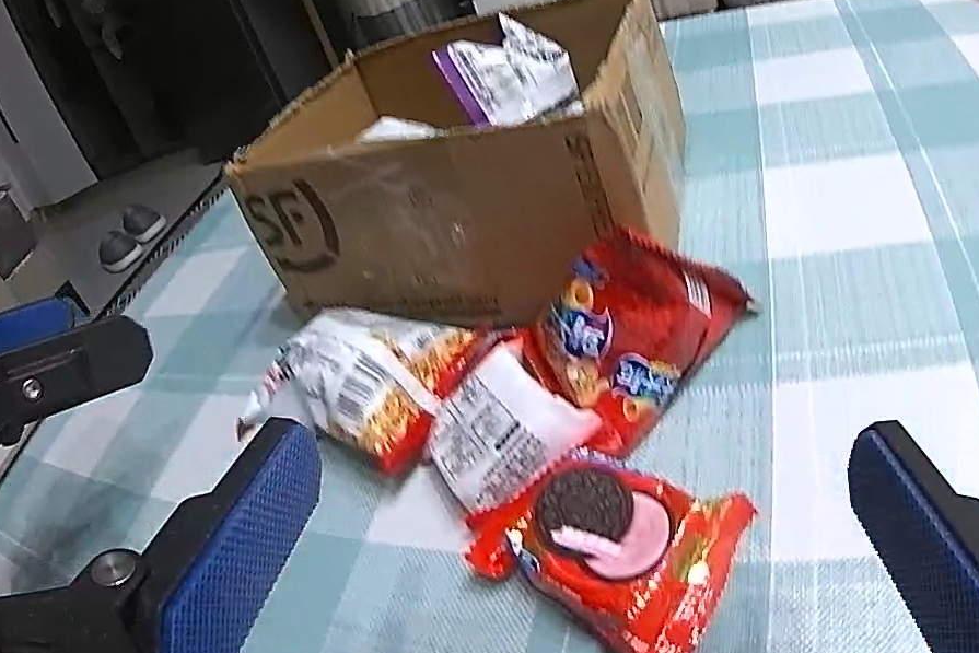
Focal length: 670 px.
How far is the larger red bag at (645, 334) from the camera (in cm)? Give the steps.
True size ≈ 5.7 cm
Edges: (569, 279), (693, 370)
Size in pixels = √((693 − 569)² + (370 − 279)²) = 154 px
Depth = focal length × true size / size in pixels = 670 × 5.7 / 154 = 24.8 cm
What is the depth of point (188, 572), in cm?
6.5
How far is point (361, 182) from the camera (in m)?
0.28
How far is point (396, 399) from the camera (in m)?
0.26
